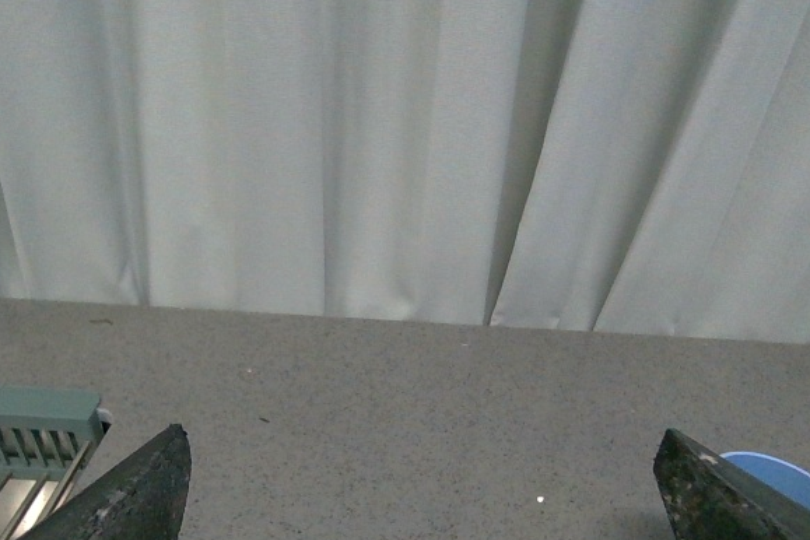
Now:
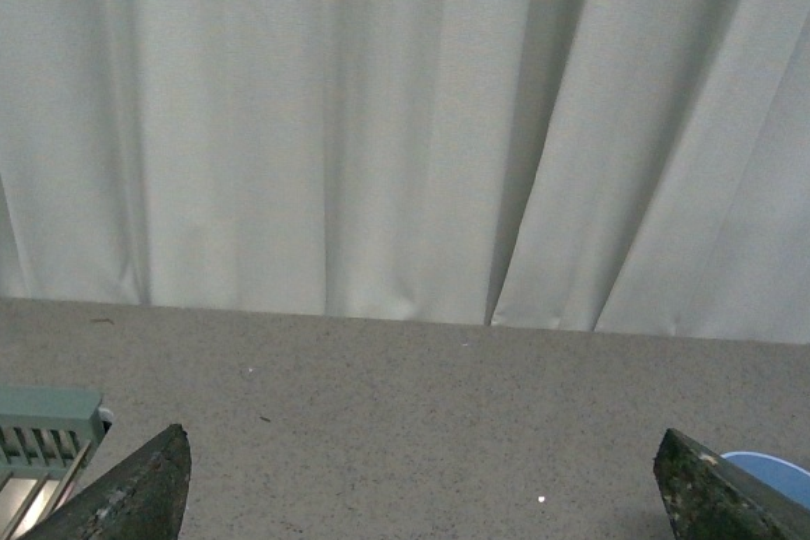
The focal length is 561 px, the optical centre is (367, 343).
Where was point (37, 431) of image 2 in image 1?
[36, 432]
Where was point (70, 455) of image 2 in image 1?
[69, 456]
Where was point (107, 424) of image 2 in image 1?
[106, 425]
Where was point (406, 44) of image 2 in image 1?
[404, 44]
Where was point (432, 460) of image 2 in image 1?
[431, 461]
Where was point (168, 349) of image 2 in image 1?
[167, 349]
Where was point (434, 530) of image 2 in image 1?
[433, 531]
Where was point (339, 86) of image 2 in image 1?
[337, 86]
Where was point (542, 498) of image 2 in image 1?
[541, 499]
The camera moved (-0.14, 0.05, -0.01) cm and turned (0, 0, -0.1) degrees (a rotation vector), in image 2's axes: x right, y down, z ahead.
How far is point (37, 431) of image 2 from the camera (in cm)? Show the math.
In image 1: (36, 432)
Lens distortion: small
Without the rotation = (36, 432) rotated by (0, 0, 0.1) degrees = (36, 431)
Shift in x = 36 - 37 = -1 px, too small to triangulate
Estimated depth: about 48.1 cm
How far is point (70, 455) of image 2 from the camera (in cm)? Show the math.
In image 1: (69, 456)
Lens distortion: small
Without the rotation = (69, 456) rotated by (0, 0, 0.1) degrees = (69, 455)
Shift in x = 69 - 70 = -1 px, too small to triangulate
Estimated depth: about 48.6 cm
